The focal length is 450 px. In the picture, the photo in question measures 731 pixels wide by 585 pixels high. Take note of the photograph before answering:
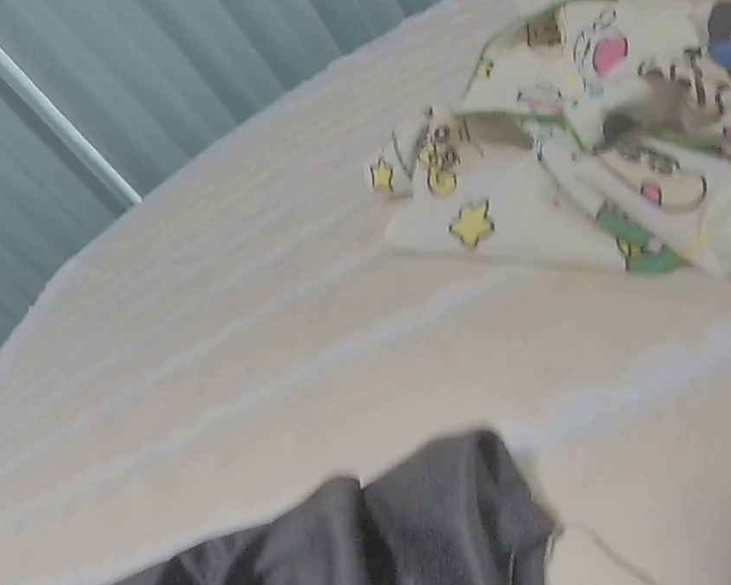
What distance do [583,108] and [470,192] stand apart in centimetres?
6.3

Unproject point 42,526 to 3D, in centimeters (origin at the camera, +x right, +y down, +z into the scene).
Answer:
(-23.8, 15.8, 24.8)

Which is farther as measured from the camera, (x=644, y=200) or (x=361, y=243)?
(x=361, y=243)

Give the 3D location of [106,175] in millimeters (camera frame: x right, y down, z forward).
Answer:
(-896, -456, 1481)

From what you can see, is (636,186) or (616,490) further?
(636,186)

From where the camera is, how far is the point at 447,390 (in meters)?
0.164

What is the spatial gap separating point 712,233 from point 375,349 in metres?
0.141

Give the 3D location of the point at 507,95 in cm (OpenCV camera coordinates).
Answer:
(7.5, -10.7, 23.9)

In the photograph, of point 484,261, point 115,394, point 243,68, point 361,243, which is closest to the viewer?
point 484,261

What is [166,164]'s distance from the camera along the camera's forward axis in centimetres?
149.2

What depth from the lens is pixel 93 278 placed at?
0.805 meters

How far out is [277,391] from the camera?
21.4 centimetres

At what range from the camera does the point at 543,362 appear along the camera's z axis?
0.504 feet

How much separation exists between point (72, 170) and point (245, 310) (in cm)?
156.1

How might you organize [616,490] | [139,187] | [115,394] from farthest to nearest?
[139,187] > [115,394] > [616,490]

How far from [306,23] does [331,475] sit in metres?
1.448

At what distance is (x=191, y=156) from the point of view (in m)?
1.491

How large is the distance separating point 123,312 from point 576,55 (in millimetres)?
493

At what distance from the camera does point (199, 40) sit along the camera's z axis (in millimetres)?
1287

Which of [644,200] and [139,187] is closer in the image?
[644,200]

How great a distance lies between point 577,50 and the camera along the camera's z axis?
24.0 cm

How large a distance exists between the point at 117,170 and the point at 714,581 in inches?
69.43

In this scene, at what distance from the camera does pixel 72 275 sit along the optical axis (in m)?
1.050
